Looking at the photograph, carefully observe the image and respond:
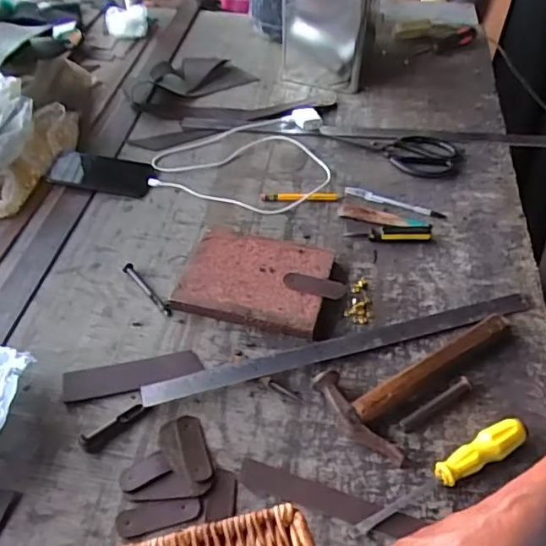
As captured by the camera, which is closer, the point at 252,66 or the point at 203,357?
the point at 203,357

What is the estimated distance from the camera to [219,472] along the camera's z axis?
555mm

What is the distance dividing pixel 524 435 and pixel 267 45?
3.197 feet

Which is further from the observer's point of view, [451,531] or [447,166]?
[447,166]

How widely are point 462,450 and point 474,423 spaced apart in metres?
0.060

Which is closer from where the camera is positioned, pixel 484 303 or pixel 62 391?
pixel 62 391

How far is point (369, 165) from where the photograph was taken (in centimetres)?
91.6

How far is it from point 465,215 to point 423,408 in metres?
0.345

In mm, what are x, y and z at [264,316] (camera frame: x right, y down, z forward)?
(-11, 52, 673)

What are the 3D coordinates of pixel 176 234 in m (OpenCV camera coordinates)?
(-0.141, -0.056, 0.814)

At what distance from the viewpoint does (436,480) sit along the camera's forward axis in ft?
1.797

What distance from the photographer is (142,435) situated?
1.925ft

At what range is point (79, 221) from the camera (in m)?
0.828

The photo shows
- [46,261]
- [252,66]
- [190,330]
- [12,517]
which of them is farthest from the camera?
[252,66]

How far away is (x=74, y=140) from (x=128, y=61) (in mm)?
348

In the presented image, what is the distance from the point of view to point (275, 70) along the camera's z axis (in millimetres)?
1138

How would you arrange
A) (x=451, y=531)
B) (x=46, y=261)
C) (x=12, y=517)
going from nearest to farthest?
(x=451, y=531) → (x=12, y=517) → (x=46, y=261)

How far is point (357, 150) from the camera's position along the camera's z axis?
3.116 ft

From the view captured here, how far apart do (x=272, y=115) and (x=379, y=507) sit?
28.58 inches

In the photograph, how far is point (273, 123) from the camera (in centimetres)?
99.7

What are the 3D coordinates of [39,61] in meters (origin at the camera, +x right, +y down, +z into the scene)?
(-0.420, -0.381, 1.004)

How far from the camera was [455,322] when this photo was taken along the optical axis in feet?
2.245

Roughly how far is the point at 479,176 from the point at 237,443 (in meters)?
0.593
